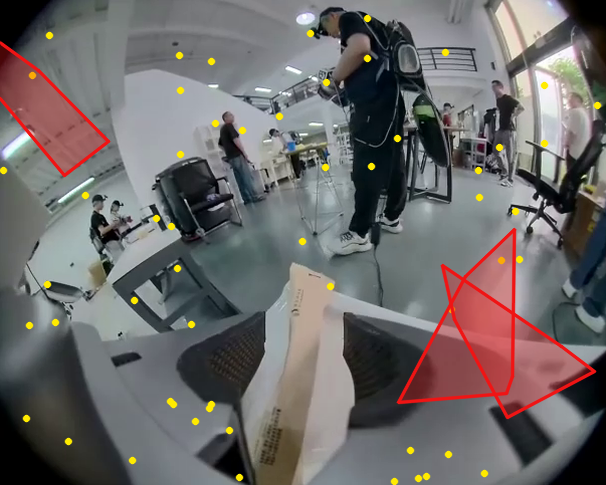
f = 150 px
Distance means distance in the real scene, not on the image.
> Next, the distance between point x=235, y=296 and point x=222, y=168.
about 3.142 m
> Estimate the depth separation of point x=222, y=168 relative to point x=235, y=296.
about 2.043 m
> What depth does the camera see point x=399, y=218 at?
about 1.144 m
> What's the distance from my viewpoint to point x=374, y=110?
about 0.542 m
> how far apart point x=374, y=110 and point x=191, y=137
about 3.456 m
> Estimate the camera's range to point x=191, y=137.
about 2.265 m
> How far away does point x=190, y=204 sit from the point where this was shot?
about 1.562 m
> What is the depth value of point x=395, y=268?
about 0.735 m
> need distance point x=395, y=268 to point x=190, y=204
about 2.124 m
